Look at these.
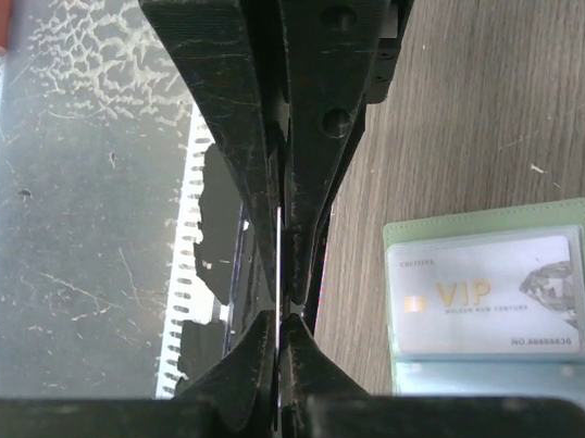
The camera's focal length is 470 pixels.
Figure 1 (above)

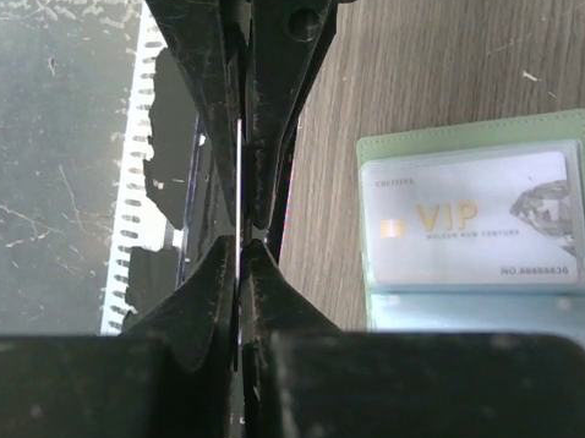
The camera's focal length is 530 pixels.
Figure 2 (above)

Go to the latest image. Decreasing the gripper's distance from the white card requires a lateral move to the right.
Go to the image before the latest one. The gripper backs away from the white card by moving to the left.
